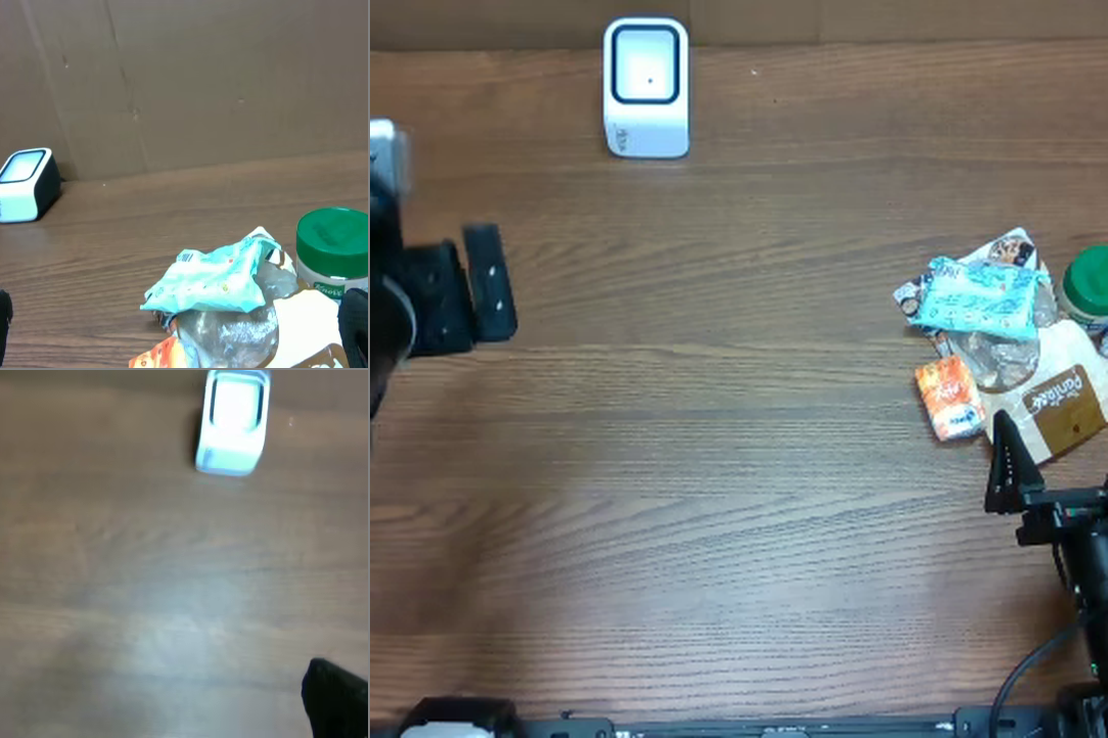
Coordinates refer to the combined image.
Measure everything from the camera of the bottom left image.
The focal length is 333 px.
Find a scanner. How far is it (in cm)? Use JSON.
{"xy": [232, 423], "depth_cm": 47.8}
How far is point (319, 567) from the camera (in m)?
0.483
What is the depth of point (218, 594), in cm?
46.1
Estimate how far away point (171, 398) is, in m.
0.593
